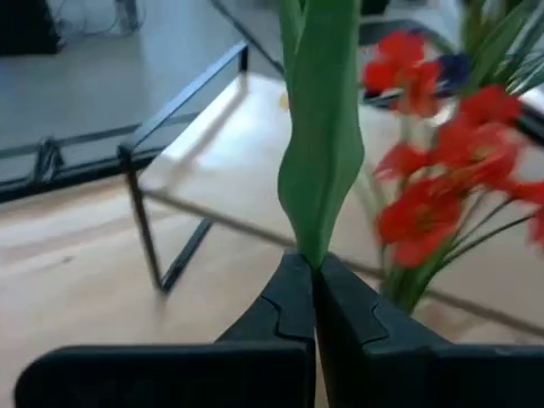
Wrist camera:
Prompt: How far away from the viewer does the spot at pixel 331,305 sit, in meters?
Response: Approx. 0.076 meters.

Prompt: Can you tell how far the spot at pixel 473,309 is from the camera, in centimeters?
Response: Approx. 22.6 centimeters.

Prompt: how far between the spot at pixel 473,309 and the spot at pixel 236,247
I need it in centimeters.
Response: Approx. 25.8 centimeters.

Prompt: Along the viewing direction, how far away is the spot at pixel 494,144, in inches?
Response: Approx. 5.9 inches.

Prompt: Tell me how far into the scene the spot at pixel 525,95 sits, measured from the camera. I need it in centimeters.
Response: Approx. 72.8 centimeters.

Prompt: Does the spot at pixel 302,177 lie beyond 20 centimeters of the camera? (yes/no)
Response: No.

